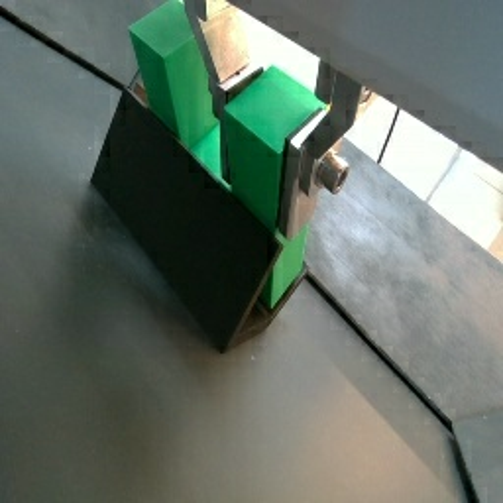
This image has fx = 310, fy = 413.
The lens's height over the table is 0.072 metres.
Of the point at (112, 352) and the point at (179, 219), the point at (112, 352) is lower.
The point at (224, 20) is 0.093 metres above the table.
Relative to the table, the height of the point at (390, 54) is 0.098 metres.
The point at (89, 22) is 0.043 metres above the table.
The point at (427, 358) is 0.027 metres above the table.
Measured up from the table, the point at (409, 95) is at 0.095 metres.
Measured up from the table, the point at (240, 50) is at 0.090 metres.
